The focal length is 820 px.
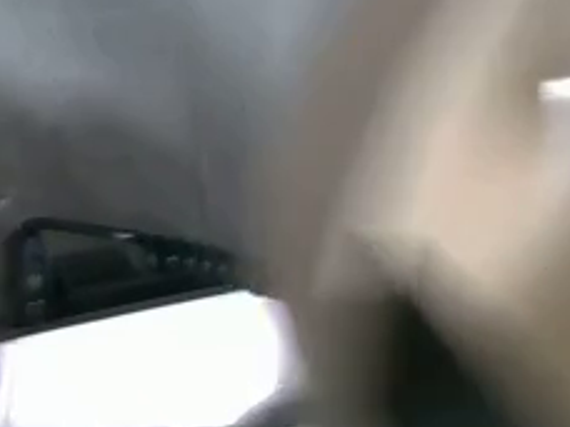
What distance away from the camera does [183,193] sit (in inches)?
27.15

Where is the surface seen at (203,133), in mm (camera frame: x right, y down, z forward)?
(-70, -66, 690)

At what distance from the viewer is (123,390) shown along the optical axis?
1.423ft

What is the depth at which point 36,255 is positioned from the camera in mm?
444

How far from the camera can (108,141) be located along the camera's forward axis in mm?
652

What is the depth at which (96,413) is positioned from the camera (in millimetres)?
428

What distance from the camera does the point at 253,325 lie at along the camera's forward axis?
1.524 feet

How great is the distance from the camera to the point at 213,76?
0.684 meters

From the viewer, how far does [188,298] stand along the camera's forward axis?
445 millimetres

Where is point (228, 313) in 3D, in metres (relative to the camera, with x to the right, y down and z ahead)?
(-0.032, 0.056, 0.453)

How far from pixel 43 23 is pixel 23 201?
0.138m

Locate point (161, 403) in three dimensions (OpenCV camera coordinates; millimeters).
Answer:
(-69, 106, 446)

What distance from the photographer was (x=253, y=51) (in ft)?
2.290

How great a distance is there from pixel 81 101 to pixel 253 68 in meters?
0.150
